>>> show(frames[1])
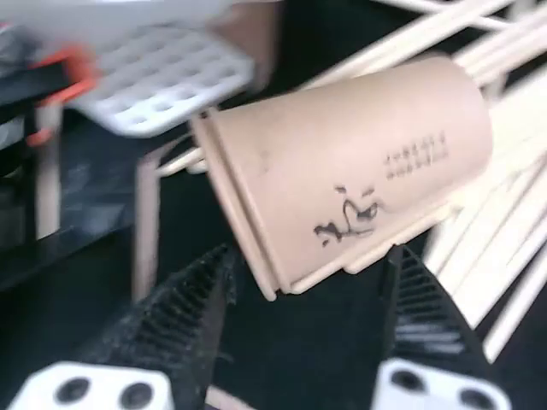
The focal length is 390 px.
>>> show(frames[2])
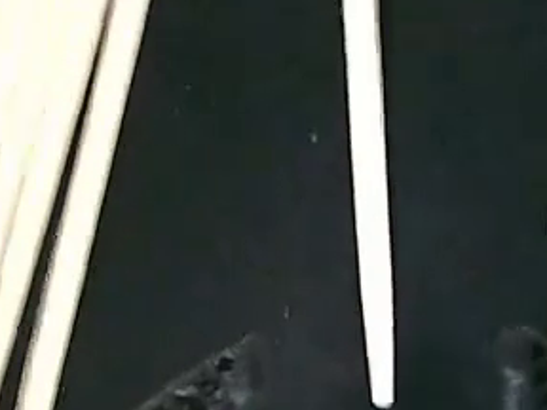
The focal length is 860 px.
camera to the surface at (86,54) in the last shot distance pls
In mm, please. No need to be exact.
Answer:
163 millimeters
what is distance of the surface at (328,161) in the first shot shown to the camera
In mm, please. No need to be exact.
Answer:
128 millimeters
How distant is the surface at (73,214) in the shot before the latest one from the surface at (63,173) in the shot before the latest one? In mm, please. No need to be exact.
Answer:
19 millimeters
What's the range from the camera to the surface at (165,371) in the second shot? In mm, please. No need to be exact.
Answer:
179 millimeters
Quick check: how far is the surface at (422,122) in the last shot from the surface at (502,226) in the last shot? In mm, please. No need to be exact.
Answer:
27 millimeters
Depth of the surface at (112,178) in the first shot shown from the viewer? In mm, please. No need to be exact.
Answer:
175 millimeters
